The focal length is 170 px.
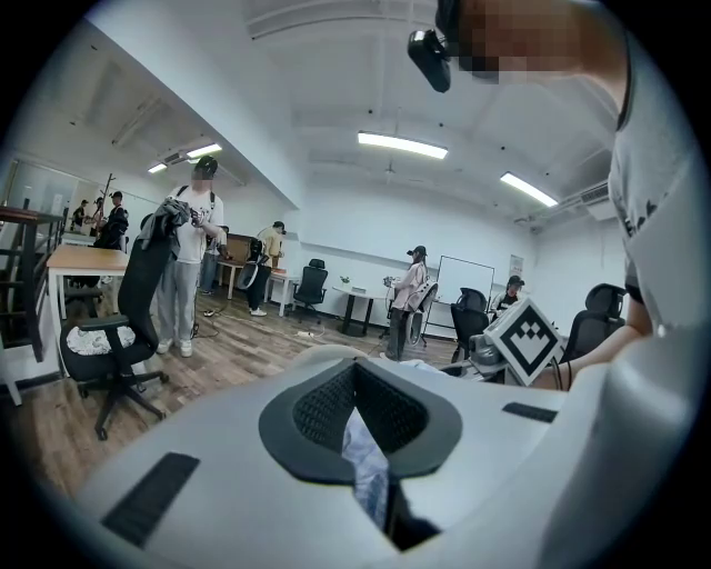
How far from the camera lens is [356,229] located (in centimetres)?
311.6

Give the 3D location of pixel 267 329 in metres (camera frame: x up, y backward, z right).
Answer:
(-0.676, -2.099, -1.173)

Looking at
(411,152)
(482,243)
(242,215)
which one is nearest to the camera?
(411,152)

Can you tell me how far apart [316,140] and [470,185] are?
2.865 metres

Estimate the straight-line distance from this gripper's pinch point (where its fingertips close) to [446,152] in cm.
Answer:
243.1

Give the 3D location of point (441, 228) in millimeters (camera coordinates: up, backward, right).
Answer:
(997, -2930, 1701)

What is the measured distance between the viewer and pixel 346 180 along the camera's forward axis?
10.079ft

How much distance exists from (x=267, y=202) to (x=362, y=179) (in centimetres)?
212.3

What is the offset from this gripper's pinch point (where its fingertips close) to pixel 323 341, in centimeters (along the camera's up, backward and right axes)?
(-77.4, -204.6, -40.0)

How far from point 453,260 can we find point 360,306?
1889mm

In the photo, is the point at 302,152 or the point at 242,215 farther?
the point at 242,215

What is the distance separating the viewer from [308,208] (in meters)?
3.148

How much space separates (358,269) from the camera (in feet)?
10.502

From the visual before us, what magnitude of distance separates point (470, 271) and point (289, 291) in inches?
133.12

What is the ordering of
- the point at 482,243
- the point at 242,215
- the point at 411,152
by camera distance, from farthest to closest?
the point at 242,215, the point at 482,243, the point at 411,152

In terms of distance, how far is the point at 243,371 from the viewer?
117.9 centimetres

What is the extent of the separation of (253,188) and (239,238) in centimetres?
122.4

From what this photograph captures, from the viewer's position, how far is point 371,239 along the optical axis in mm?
3101

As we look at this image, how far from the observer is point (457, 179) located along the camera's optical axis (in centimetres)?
250.4

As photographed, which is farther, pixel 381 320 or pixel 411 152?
pixel 381 320

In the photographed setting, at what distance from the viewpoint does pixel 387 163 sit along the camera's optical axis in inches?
102.75

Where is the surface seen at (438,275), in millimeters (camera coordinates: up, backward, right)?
(89, -2717, 1475)

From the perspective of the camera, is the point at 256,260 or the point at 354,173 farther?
the point at 354,173

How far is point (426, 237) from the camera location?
2.977 meters

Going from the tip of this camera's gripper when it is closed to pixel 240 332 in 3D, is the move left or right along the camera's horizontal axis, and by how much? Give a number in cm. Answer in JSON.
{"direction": "left", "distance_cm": 139.5}

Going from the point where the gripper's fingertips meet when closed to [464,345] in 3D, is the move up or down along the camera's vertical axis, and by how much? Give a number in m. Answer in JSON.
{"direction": "down", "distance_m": 0.454}

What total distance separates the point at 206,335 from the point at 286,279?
1.475 metres
